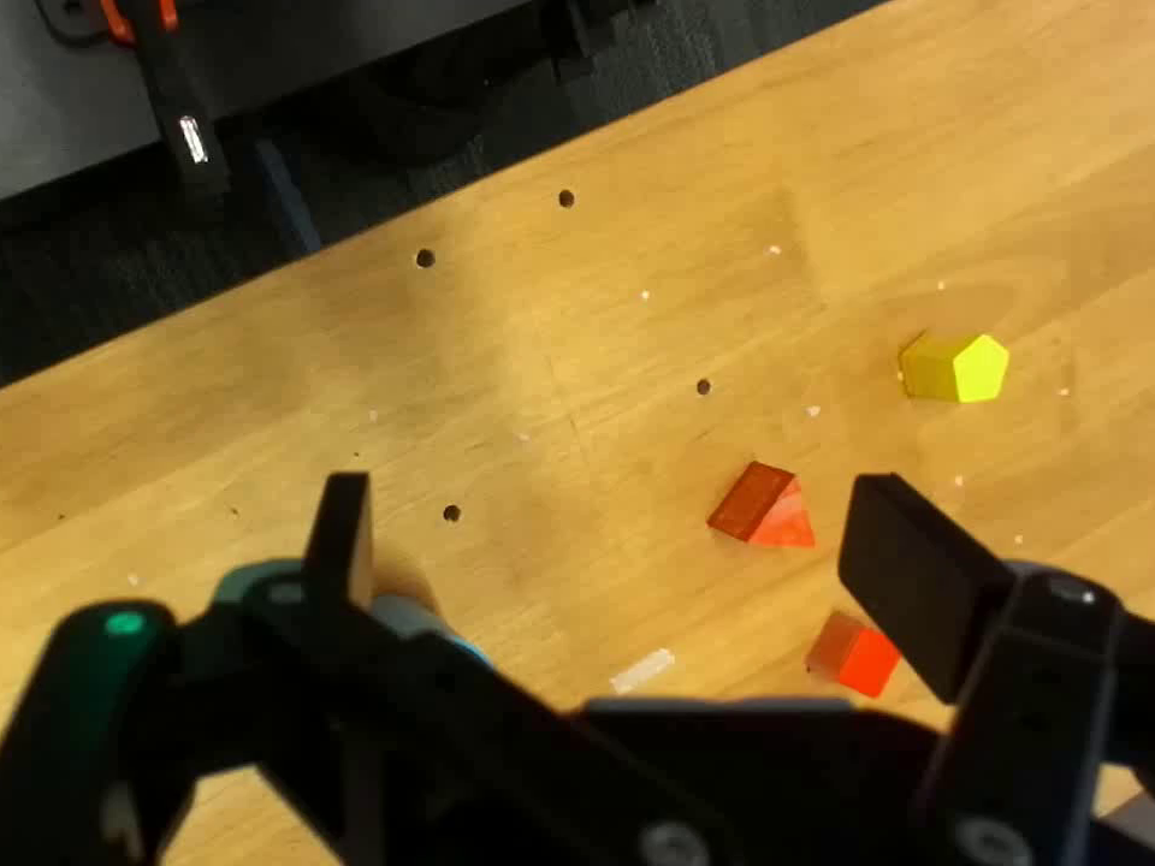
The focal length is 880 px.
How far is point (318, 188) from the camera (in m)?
1.15
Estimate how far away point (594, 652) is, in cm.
51.0
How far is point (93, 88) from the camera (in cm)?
38.9
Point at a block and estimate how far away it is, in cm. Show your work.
Position in the image: (954, 365)
Edges: (952, 400), (955, 337)
Size in pixels = sqrt((955 - 952)**2 + (400 - 337)**2) = 63 px
Physical size ~ 3.7 cm
Depth = focal length * physical size / size in pixels = 880 * 3.7 / 63 = 51.7 cm
